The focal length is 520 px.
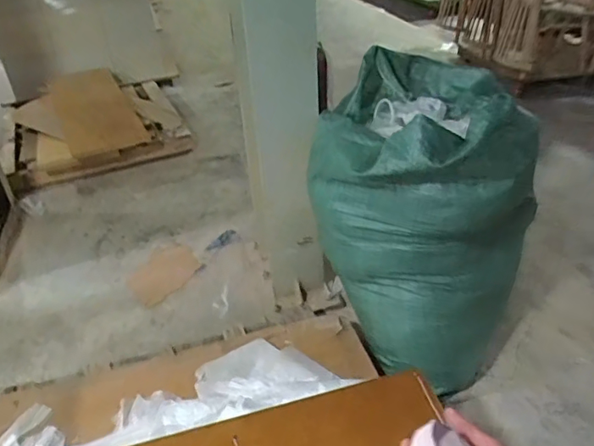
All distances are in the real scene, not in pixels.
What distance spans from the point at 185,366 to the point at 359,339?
21.57 inches

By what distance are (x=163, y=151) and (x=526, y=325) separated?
78.80 inches

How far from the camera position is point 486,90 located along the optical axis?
1515 mm

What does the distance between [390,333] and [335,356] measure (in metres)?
0.182

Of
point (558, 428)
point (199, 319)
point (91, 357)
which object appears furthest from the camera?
point (199, 319)

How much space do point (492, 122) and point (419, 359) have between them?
0.783m

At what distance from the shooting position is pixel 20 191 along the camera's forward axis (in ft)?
8.670

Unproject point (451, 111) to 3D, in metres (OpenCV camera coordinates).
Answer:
(0.430, -0.311, 1.452)

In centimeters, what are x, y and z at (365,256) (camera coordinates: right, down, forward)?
(19.6, 9.6, 148.8)

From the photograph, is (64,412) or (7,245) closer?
(64,412)

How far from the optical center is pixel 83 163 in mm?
2729

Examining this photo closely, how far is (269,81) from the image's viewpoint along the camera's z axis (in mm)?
1507

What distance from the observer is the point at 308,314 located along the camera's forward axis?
5.689ft

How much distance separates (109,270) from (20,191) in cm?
82.5

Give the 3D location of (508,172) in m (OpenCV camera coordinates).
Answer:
(0.478, -0.114, 1.174)

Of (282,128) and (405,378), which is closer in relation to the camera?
(405,378)

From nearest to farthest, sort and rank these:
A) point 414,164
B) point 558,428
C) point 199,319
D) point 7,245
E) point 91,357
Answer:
point 414,164, point 558,428, point 91,357, point 199,319, point 7,245

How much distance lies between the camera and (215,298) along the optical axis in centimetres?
200.8

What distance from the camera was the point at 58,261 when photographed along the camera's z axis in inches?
91.10

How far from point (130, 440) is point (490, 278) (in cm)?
103.3

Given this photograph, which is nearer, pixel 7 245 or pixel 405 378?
pixel 405 378

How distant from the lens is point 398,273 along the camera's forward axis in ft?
4.862

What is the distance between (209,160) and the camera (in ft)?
9.427
